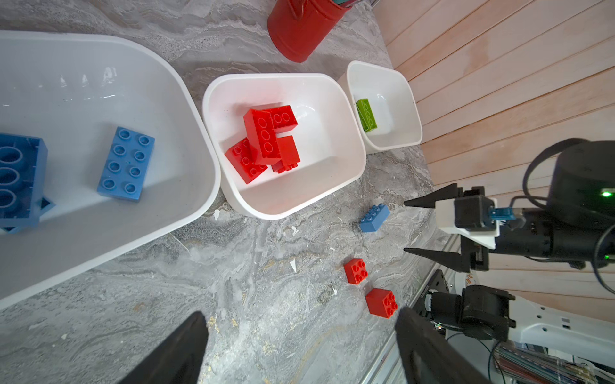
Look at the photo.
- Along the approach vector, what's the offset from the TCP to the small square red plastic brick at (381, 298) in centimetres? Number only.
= 19.5
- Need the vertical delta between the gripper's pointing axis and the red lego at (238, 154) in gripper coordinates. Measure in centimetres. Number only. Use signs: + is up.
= 1.0
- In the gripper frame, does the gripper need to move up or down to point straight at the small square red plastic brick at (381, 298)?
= down
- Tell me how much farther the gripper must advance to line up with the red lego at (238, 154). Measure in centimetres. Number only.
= 20.2
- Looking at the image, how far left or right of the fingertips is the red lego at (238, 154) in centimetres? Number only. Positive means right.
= -8.0
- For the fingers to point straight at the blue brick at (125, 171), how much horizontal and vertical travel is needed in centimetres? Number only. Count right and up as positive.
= [-16.9, 1.5]
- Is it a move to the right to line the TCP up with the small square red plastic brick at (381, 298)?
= Yes.
